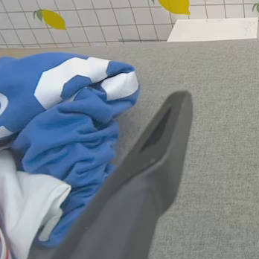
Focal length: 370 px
Q: Quick one: depth of the spot at <59, 166> in inches? Leave out the unit.
A: 10
Q: How far back from the lens is the spot at <253, 63> in inches? Leave out the unit.
A: 14
Q: Work out how much farther the spot at <135, 30> lies from the camera than the spot at <238, 173> does. Answer in inches. Leave out the unit.
A: 30
Q: Can you tell how far the spot at <218, 64> is from the camera in inches? Leave out the unit.
A: 15
Q: distance from the spot at <59, 166> to the spot at <41, 36> in inches? Leave out the unit.
A: 37
Q: What's the distance to the spot at <41, 36> from the camera position in inches? Leave out the unit.
A: 44
